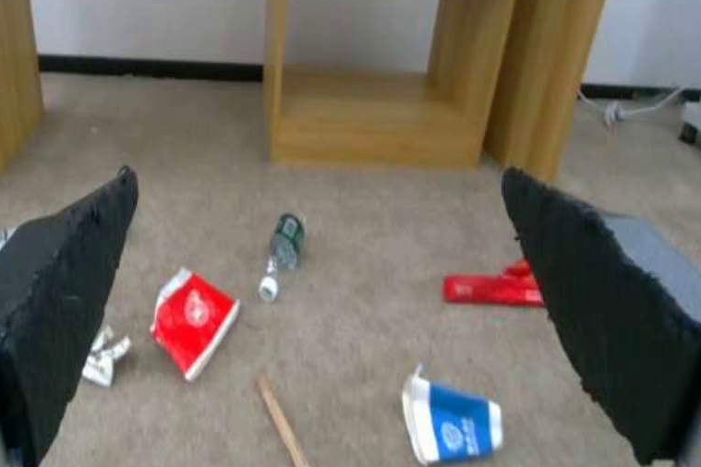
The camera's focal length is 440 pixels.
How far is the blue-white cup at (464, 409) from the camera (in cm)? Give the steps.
Real size: about 12.8 cm
Endpoints: (403, 417), (499, 405)
Apparent size = sqrt((499 - 403)^2 + (417 - 405)^2) = 97 px
Depth = focal length * real size / apparent size = 440 * 12.8 / 97 = 58.1 cm
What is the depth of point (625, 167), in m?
1.316
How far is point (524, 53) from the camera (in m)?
1.142
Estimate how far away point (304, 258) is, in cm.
88.1
